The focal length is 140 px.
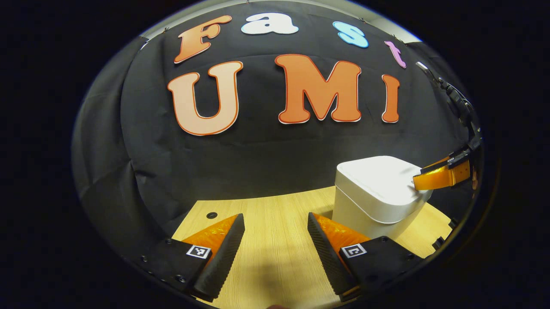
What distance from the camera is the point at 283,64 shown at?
372 mm

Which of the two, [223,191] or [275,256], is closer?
[275,256]

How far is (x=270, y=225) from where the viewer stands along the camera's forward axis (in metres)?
0.49

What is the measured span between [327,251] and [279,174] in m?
0.52

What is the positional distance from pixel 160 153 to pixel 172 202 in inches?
10.84

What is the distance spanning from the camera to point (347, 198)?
24.9cm

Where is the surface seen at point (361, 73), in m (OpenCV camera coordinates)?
(0.362, -0.397, 0.381)

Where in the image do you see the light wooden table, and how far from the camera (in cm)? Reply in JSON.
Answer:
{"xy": [275, 253], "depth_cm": 34.2}

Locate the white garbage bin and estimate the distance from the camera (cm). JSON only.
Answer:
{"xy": [374, 206], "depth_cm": 16.0}

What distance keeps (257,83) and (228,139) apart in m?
0.25

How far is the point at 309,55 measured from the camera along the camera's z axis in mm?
357

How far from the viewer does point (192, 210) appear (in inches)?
22.18

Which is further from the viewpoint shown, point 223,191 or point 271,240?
point 223,191

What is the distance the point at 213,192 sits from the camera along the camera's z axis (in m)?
0.61

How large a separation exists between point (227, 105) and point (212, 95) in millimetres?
72

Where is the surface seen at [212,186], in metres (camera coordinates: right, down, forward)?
(-0.289, 0.151, 0.588)

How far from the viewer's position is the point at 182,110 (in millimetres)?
411

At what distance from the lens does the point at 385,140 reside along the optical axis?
0.53 m

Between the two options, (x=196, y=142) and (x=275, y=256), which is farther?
(x=196, y=142)

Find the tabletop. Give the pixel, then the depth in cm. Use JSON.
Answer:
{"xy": [211, 214], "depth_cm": 54.9}
